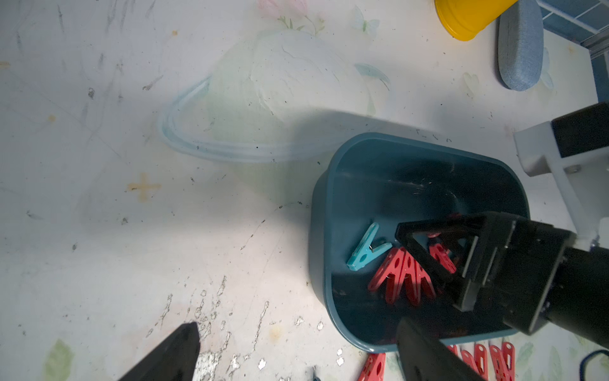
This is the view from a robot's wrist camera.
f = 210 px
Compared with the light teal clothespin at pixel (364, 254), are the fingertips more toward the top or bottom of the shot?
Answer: The fingertips are nearer the bottom of the shot than the light teal clothespin at pixel (364, 254).
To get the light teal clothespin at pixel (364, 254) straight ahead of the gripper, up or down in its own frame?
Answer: The gripper should go down.
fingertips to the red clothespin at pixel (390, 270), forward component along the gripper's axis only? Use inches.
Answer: I'd say 4 inches.
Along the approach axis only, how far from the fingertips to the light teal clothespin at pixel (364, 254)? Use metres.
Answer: Approximately 0.12 metres.
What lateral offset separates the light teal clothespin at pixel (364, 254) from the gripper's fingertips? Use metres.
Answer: It comes to 0.07 metres right.
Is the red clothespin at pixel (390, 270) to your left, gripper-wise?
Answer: No.
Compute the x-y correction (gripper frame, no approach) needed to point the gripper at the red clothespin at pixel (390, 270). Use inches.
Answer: Move the gripper 4 inches right and 3 inches down.
